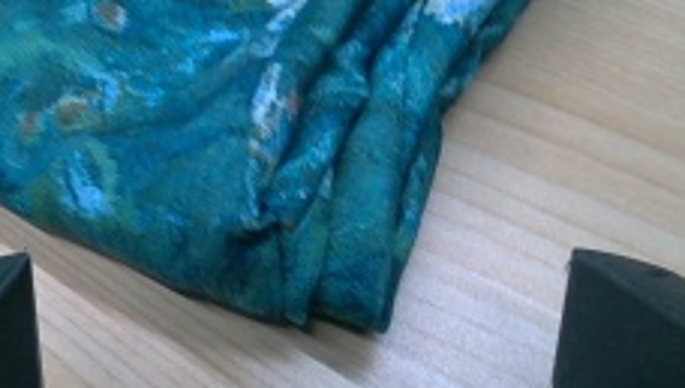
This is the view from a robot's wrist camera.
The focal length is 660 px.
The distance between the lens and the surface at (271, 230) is 113 millimetres.
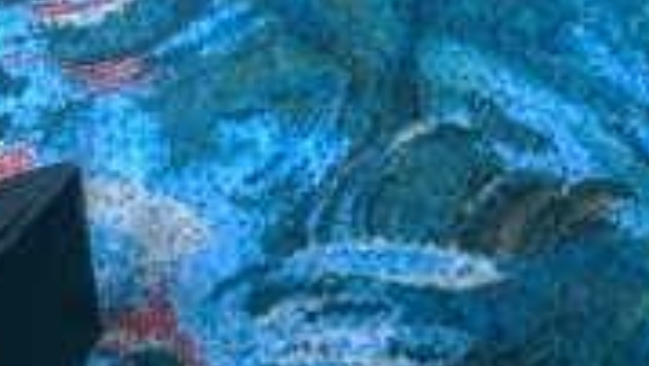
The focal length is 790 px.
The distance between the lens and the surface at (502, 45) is 102 millimetres.
